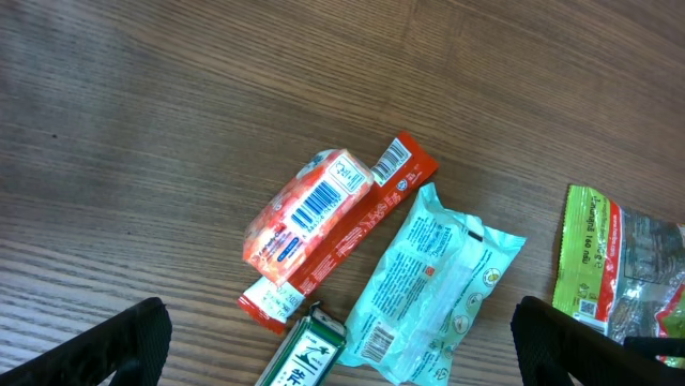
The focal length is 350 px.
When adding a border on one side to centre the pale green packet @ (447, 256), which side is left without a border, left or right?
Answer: left
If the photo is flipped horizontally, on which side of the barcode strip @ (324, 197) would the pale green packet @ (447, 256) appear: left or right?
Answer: left
